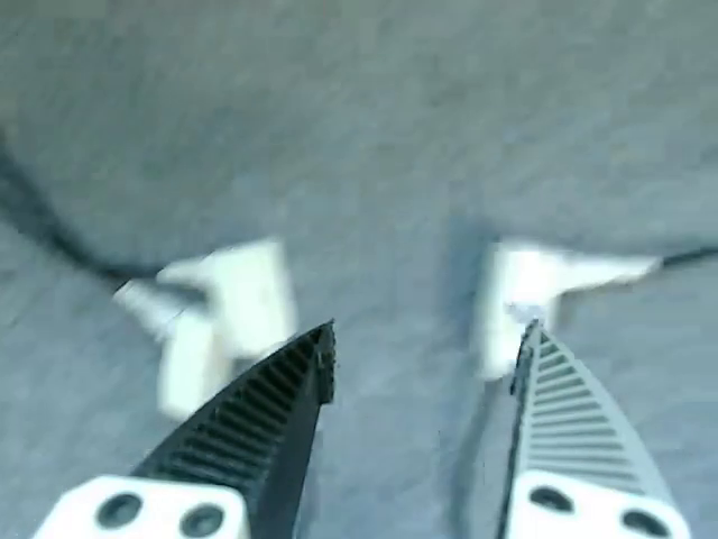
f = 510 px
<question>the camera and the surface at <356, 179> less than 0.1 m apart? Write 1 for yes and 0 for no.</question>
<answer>0</answer>
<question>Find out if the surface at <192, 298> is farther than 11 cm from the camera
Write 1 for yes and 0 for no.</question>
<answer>1</answer>
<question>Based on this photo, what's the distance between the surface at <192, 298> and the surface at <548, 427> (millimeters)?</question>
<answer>around 195 mm</answer>
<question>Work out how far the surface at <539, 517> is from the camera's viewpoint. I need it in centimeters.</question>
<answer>around 7.1 cm</answer>
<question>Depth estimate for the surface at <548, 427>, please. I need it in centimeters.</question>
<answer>around 9.0 cm</answer>
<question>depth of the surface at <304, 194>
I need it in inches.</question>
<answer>around 9.2 in</answer>
